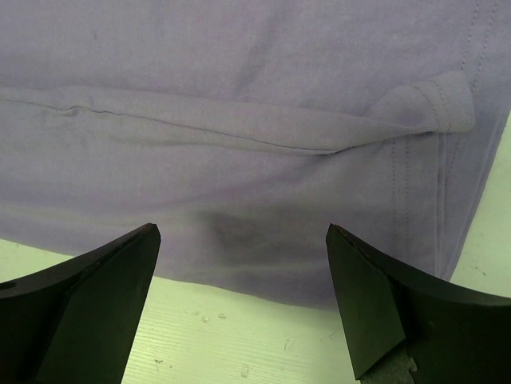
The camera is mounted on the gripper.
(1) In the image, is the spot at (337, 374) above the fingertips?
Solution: No.
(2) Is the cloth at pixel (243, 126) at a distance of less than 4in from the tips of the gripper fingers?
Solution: Yes.
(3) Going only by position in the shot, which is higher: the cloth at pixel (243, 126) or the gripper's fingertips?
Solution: The cloth at pixel (243, 126).
